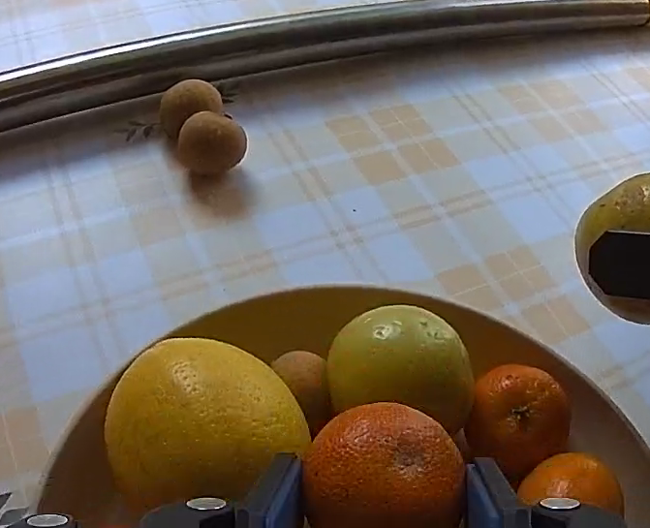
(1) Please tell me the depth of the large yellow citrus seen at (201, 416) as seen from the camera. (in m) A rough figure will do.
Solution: 0.17 meters, roughly.
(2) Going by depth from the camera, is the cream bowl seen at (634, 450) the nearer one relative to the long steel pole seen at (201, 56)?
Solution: yes
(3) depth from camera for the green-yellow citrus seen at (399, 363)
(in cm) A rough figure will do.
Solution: Its depth is about 20 centimeters.
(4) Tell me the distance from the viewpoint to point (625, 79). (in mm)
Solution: It's 410 millimeters away.
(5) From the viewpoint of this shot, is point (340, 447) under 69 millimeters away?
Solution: no
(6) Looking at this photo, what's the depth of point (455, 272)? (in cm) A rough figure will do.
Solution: Estimated at 29 centimeters.
